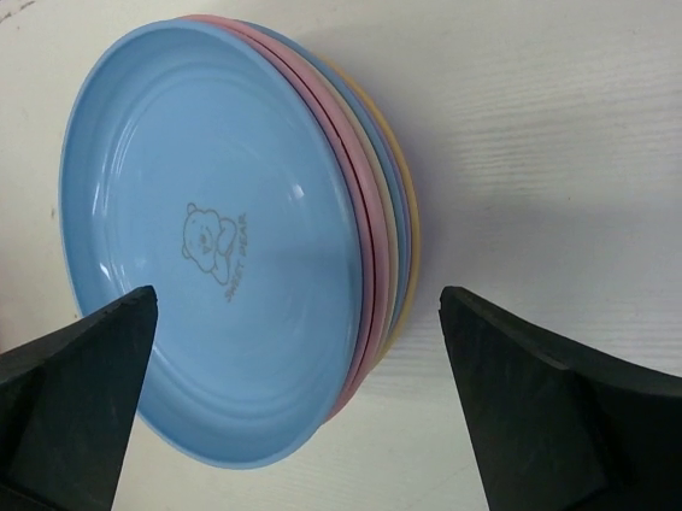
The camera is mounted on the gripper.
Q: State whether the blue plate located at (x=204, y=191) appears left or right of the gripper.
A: left
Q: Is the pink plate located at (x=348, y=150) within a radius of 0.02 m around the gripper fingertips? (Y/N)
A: N
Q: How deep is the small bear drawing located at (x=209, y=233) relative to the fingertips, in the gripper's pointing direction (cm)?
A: 6.7 cm
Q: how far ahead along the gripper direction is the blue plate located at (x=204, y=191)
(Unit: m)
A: 0.080 m
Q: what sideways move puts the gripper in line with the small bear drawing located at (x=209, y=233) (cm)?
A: 4.2 cm left
